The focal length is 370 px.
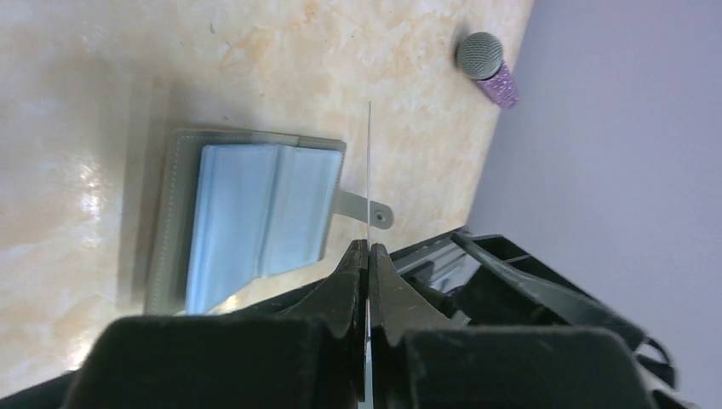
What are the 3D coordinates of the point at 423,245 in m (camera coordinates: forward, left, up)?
(0.551, -0.085, -0.062)

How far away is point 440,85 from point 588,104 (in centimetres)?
36.4

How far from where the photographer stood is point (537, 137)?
67.6cm

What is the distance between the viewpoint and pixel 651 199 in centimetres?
59.4

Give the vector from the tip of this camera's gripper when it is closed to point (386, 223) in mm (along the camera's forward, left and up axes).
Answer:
(157, -16, 4)

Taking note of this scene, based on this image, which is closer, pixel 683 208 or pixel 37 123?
pixel 37 123

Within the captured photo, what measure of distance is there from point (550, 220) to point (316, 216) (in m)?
0.54

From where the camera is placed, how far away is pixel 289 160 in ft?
0.80

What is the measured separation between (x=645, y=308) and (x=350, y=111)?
0.63 m

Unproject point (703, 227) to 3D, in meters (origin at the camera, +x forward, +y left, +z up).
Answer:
(0.563, -0.522, -0.036)

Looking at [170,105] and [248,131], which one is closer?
[170,105]

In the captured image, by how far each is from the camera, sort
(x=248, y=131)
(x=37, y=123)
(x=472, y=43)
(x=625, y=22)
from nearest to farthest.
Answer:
(x=37, y=123)
(x=248, y=131)
(x=472, y=43)
(x=625, y=22)

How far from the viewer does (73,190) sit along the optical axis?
156 millimetres

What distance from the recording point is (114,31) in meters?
0.15

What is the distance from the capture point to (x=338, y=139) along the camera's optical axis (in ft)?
0.97

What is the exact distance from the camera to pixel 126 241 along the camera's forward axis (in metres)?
0.18

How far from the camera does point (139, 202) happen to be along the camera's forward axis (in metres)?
0.18

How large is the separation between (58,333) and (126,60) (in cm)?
12.9

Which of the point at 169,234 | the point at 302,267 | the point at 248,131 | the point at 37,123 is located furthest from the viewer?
the point at 302,267

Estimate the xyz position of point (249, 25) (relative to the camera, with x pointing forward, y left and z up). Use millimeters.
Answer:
(199, 64, 98)

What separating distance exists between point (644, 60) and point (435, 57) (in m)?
0.43

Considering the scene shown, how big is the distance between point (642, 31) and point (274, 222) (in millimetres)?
669

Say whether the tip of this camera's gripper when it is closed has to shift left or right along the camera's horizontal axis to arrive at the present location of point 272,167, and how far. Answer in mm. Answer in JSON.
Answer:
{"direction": "left", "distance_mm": 60}

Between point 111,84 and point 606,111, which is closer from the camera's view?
point 111,84

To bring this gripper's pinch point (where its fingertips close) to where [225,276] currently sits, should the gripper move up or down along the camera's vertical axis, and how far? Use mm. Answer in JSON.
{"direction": "down", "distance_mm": 22}

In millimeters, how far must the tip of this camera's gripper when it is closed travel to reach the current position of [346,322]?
79

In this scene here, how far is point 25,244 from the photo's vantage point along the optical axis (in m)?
0.15
